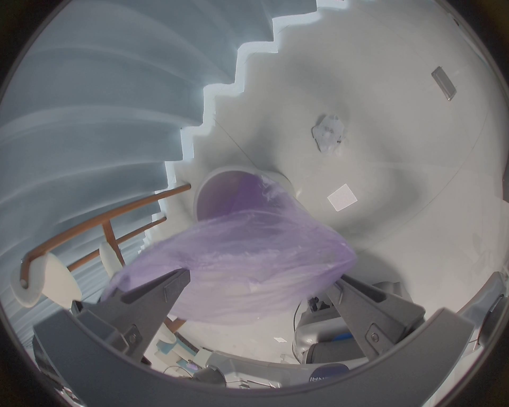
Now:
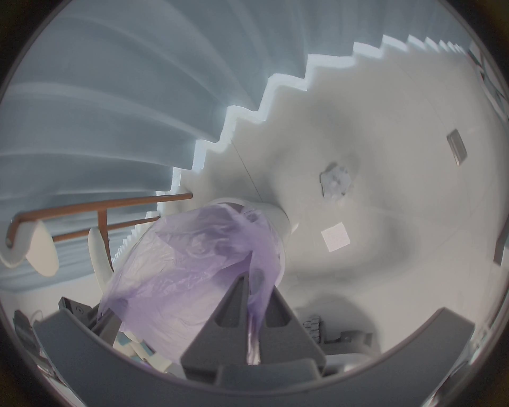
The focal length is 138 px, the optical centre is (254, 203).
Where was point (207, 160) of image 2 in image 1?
[195, 146]
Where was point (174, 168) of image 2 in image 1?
[166, 163]
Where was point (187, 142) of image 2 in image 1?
[171, 133]
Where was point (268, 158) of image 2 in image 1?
[255, 126]
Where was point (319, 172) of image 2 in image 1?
[310, 127]
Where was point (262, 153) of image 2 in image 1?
[248, 123]
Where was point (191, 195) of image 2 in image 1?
[189, 186]
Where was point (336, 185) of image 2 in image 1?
[330, 134]
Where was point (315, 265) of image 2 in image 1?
[327, 223]
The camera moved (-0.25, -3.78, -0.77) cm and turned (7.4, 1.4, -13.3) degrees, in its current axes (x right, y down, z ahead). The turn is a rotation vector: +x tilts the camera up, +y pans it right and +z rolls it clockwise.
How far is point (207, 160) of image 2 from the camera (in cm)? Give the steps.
Match in image 1: (195, 146)
Lens distortion: too large to triangulate
Depth ~ 58.7 cm
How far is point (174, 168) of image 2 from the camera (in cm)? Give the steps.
Match in image 1: (166, 163)
Lens distortion: too large to triangulate
Depth ~ 66.7 cm
